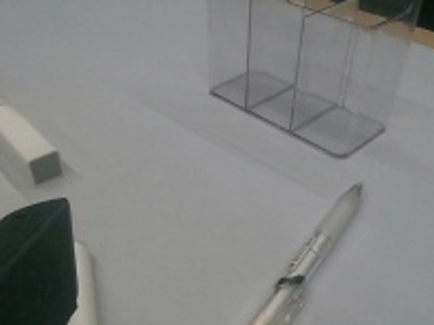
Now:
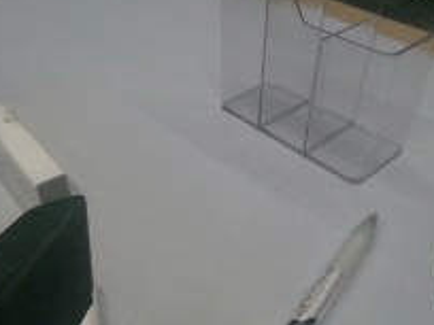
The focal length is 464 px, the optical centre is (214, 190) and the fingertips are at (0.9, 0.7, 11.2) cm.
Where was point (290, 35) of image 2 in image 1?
[274, 15]
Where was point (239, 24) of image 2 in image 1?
[224, 10]
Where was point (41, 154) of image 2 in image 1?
[33, 133]
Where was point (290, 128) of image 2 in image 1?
[276, 110]
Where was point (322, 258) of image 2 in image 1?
[309, 223]
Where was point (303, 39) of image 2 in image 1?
[286, 18]
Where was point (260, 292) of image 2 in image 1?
[250, 255]
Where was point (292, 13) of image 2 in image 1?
out of view
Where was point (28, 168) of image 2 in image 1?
[20, 147]
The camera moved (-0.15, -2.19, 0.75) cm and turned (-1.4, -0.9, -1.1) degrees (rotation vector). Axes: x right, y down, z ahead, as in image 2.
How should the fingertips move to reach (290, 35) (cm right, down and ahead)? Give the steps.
Match in image 1: (274, 15)
Lens distortion: small
Corrected for the turn = (274, 15) rotated by (1.4, 0.9, 1.1) degrees = (286, 3)
Shift in y = 3 - 35 = -32 px
Pixels from centre = 3 - 190 = -187 px
Depth = (focal length * move down - pixels from centre * move ahead) / shift = (464 * (-2.19) - (-187) * 0.75) / (-32) = (-1016.16 - (-140.25)) / (-32) = -875.91 / (-32) = 27.4 cm
Right of the camera = (x - centre x) * depth / focal length = (290 - 214) * 27.4 / 464 = 4.5 cm
Down from the camera = (y - centre y) * depth / focal length = (35 - 190) * 27.4 / 464 = -9.2 cm
Offset = (right, down, depth) - fingertips = (4.5, -9.2, 27.4) - (0.9, 0.7, 11.2) = (3.6, -9.9, 16.2) cm
Between the fingers? no
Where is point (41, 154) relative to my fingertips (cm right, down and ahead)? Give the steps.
Match in image 1: (33, 133)
Lens distortion: small
Corrected for the turn = (33, 133) rotated by (1.4, 0.9, 1.1) degrees = (42, 118)
Shift in y = 118 - 154 = -36 px
Pixels from centre = 118 - 190 = -72 px
Depth = (focal length * move down - pixels from centre * move ahead) / shift = (464 * (-2.19) - (-72) * 0.75) / (-36) = (-1016.16 - (-54)) / (-36) = -962.16 / (-36) = 26.7 cm
Right of the camera = (x - centre x) * depth / focal length = (41 - 214) * 26.7 / 464 = -10.0 cm
Down from the camera = (y - centre y) * depth / focal length = (154 - 190) * 26.7 / 464 = -2.1 cm
Offset = (right, down, depth) - fingertips = (-10.0, -2.1, 26.7) - (0.9, 0.7, 11.2) = (-10.9, -2.8, 15.5) cm
Between the fingers? no
